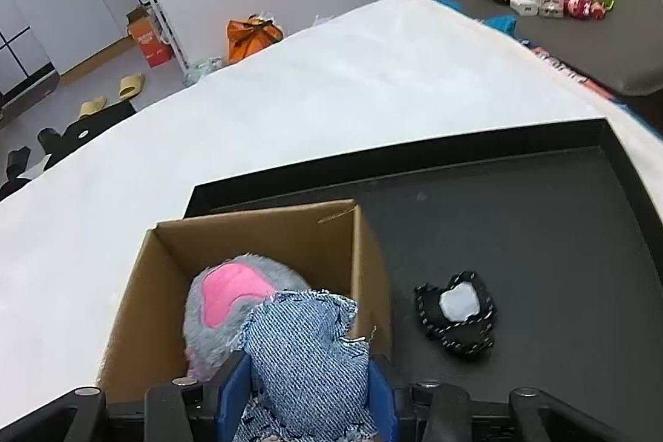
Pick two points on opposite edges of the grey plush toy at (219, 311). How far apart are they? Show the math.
Physical size ≈ 7.5 cm
Endpoints: (185, 343), (275, 261)
Size in the image = √((275 − 185)² + (343 − 261)²) = 122 px
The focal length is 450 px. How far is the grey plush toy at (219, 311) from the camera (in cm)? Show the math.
Distance from the camera = focal length × physical size ÷ size in the image = 450 × 7.5 ÷ 122 = 27.7 cm
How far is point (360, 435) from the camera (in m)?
0.121
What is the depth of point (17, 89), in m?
2.589
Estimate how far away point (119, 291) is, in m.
0.421
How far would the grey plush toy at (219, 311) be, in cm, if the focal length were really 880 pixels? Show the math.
Distance from the camera = focal length × physical size ÷ size in the image = 880 × 7.5 ÷ 122 = 54.1 cm
